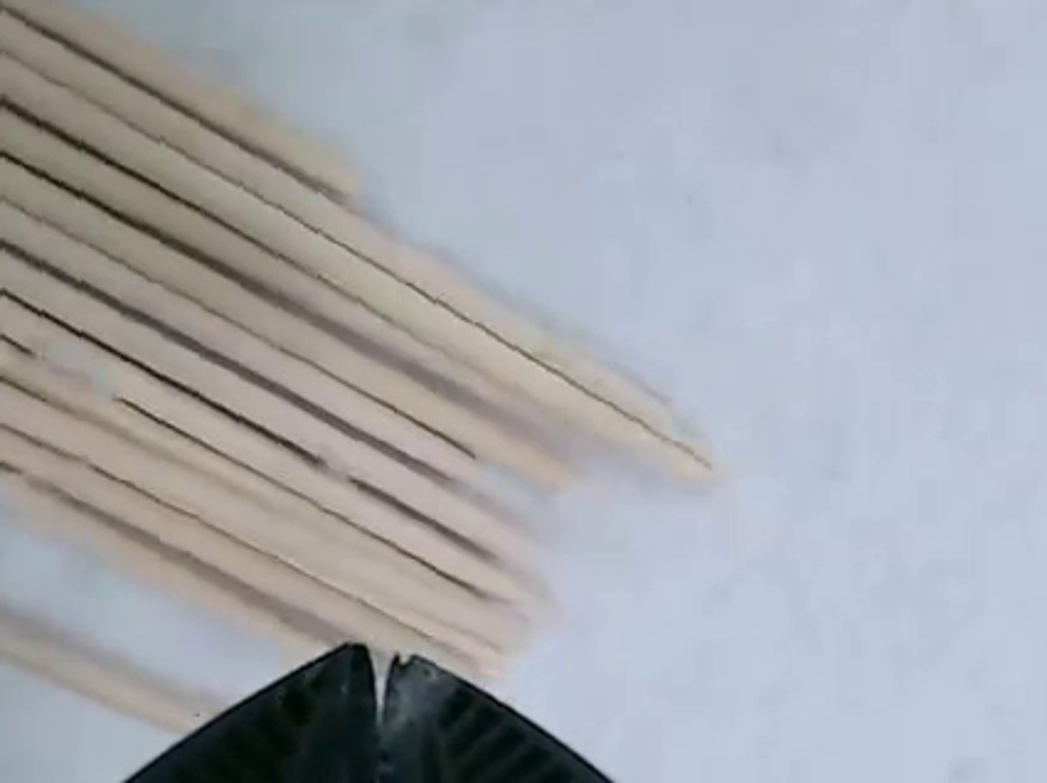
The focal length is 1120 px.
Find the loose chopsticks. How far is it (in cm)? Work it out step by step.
Position in the image: (104, 345)
Edges: (23, 480), (214, 88)
Apparent size = √((214 − 23)² + (480 − 88)²) = 436 px
Physical size ≈ 6.9 cm
Depth = focal length × physical size / apparent size = 1120 × 6.9 / 436 = 17.7 cm
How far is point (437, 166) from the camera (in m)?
0.179
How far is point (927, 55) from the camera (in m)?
0.183
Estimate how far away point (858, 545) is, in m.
0.204
